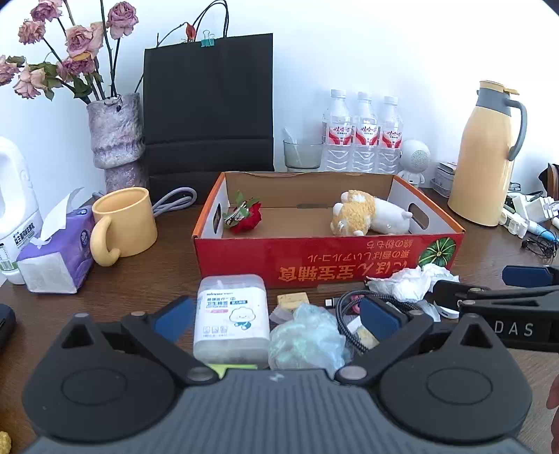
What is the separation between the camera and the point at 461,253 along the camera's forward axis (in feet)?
1.163

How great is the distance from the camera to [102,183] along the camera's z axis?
1.856ft

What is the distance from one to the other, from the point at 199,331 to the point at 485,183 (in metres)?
0.570

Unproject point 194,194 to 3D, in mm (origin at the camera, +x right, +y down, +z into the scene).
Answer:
(-158, -74, 474)

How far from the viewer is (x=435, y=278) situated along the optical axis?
24.9cm

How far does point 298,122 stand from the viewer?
0.552m

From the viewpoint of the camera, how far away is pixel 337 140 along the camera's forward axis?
0.519 meters

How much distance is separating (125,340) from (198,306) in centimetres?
14.3

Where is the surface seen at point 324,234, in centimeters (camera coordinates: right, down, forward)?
(7.2, 0.1, 40.3)

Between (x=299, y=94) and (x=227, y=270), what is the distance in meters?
0.436

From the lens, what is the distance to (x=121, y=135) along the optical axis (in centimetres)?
43.1

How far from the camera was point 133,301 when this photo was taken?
26.9cm

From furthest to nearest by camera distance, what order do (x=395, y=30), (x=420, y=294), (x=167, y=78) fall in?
1. (x=395, y=30)
2. (x=167, y=78)
3. (x=420, y=294)

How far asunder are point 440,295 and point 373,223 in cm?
24.2

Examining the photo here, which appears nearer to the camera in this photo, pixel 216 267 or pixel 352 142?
pixel 216 267

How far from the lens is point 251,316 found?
20.7 centimetres

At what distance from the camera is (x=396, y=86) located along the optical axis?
1.657 ft

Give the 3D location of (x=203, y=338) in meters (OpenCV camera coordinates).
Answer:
(-0.058, 0.082, 0.186)

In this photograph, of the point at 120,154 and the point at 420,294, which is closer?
the point at 420,294

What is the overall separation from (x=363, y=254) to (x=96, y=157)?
1.766 feet

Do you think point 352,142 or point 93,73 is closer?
point 93,73

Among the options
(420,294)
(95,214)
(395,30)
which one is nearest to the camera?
(420,294)

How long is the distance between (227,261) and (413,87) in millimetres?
596
